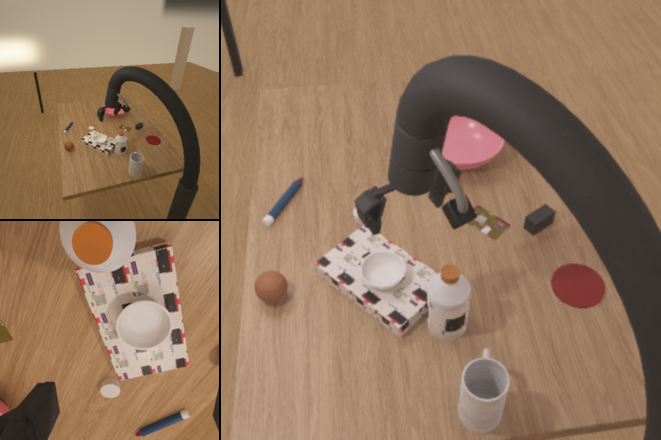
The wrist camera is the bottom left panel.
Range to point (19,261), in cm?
32.2 cm
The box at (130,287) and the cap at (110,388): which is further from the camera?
The cap
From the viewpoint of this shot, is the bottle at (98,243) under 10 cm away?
No
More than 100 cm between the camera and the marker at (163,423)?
No
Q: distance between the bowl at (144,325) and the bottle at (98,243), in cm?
18.2 cm
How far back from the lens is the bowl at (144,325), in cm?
32.5 cm
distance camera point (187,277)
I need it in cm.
31.4 cm
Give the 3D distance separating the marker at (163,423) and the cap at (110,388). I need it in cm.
16.7 cm
